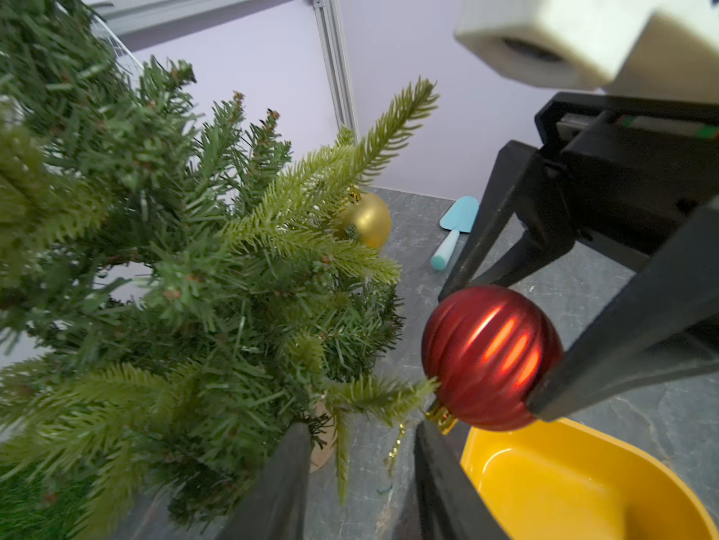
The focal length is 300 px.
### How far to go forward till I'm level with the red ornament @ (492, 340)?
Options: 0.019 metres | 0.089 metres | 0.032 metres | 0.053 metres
0.019 metres

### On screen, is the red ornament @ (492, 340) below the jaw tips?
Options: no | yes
no

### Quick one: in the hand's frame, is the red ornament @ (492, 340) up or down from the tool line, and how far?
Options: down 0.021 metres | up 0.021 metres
up 0.021 metres

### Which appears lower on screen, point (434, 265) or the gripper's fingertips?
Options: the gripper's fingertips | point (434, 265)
the gripper's fingertips

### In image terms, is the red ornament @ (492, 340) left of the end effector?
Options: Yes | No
No

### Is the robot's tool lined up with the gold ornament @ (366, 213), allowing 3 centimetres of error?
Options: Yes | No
Yes

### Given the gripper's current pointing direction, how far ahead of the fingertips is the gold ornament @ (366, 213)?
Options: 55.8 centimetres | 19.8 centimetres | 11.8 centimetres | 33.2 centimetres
19.8 centimetres

